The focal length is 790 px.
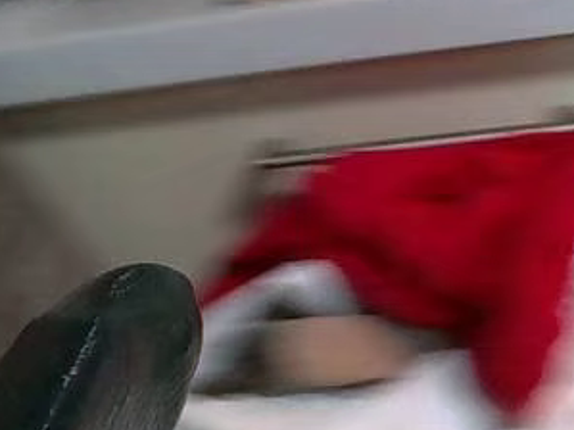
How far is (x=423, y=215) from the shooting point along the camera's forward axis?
335 mm

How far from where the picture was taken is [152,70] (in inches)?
17.25

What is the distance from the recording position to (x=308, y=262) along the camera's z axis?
13.57 inches

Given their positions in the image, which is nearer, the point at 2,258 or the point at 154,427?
the point at 154,427

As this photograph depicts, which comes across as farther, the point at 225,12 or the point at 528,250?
the point at 225,12

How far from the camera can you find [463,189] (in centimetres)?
34.3

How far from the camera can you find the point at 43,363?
0.238 feet

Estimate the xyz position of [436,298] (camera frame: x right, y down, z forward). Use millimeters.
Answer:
(60, 34, 312)

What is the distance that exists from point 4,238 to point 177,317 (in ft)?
1.136

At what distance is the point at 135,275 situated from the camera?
0.313ft

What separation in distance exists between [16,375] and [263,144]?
39.6 centimetres

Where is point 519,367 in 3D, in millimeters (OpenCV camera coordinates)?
(84, 55, 276)

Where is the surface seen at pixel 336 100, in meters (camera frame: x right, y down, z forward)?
(0.029, -0.065, 0.445)

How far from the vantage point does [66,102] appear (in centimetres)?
46.5

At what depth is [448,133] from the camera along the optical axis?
0.437 m

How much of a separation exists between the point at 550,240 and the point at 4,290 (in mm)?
267

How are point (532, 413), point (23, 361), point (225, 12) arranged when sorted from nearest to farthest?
point (23, 361), point (532, 413), point (225, 12)

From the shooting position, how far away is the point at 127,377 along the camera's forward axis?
0.079m

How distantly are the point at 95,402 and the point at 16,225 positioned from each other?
380 millimetres

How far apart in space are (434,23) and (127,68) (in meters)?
0.169

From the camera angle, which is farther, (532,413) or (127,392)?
(532,413)

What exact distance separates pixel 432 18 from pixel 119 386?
1.186ft

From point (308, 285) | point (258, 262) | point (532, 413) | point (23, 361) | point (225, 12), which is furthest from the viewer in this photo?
point (225, 12)
